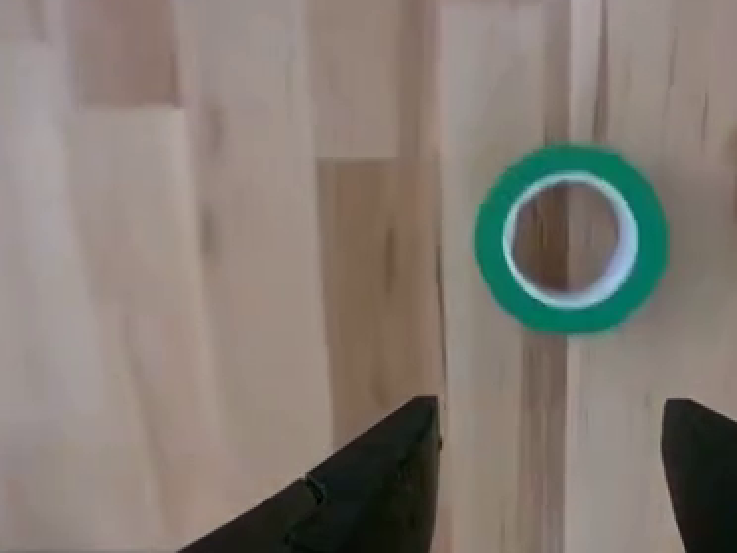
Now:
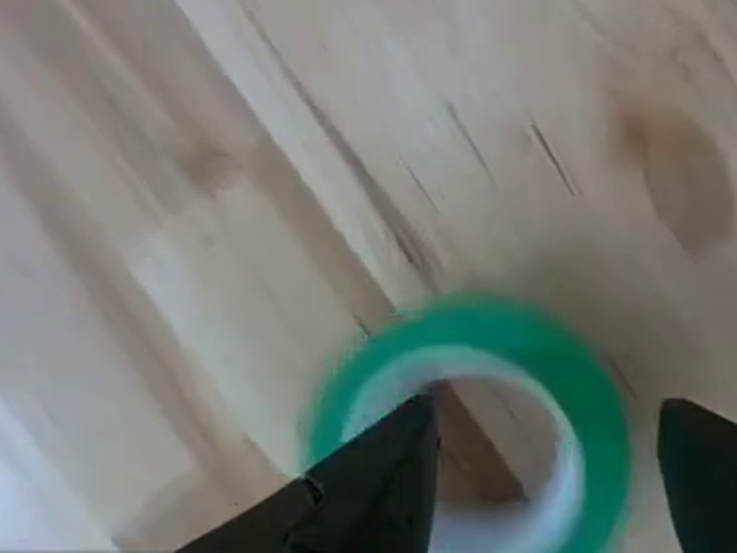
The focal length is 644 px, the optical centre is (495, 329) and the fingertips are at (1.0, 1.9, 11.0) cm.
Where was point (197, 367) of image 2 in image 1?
[436, 96]
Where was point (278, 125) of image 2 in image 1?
out of view
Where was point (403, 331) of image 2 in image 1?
[565, 153]
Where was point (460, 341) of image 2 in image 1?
[594, 172]
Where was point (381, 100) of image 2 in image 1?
[642, 17]
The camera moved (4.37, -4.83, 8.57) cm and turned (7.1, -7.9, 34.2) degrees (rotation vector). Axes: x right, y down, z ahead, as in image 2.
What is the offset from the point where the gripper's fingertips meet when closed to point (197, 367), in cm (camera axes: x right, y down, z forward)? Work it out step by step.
In image 1: (436, 96)
Lens distortion: small
With the camera's turn undone = (436, 96) rotated by (-7.1, 7.9, -34.2) degrees = (428, 225)
Parallax in x = 428 - 197 = 231 px
Pixels from centre = 428 - 495 = -67 px
Depth = (focal length * move right - pixels from centre * move ahead) / parallax = (644 * 4.37 - (-67) * 8.57) / 231 = (2814.28 - (-574.19)) / 231 = 3388.47 / 231 = 14.7 cm
Right of the camera = (x - centre x) * depth / focal length = (197 - 495) * 14.7 / 644 = -6.8 cm
Down from the camera = (y - centre y) * depth / focal length = (367 - 329) * 14.7 / 644 = 0.9 cm
From the fingertips = (right, down, depth) - fingertips = (-6.8, 0.9, 14.7) - (1.0, 1.9, 11.0) = (-7.8, -1.0, 3.7) cm
Is that point where the fingertips would close? no
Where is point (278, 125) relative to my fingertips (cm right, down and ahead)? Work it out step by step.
In image 1: out of view, so can't triangulate
Depth: about 14.2 cm
Right of the camera = (x - centre x) * depth / focal length = (278 - 495) * 14.2 / 644 = -4.8 cm
Down from the camera = (y - centre y) * depth / focal length = (125 - 329) * 14.2 / 644 = -4.5 cm
From the fingertips = (right, down, depth) - fingertips = (-4.8, -4.5, 14.2) - (1.0, 1.9, 11.0) = (-5.8, -6.4, 3.2) cm
Is that point where the fingertips would close? no
